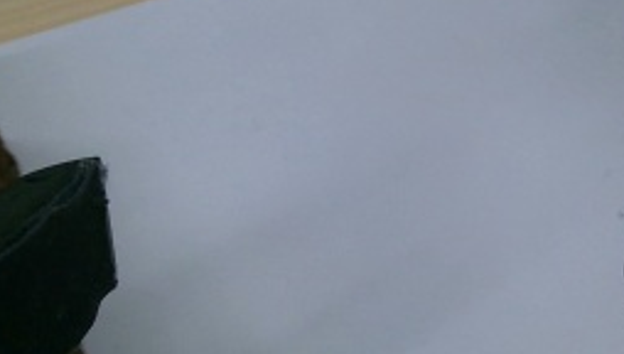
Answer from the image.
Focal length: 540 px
[request] What's the range from the camera to point [384, 291], in mm? Roughly is fine. Leave out the unit.
[reply] 284
[request] Give the depth of point [23, 335] relative to the camera. (Unit: mm) Roughly is fine. Leave out the unit.
[reply] 69
[request] Work out how far point [453, 74] is from point [536, 84]. (Unit: mm) Roughly is fine. Leave out the unit.
[reply] 64
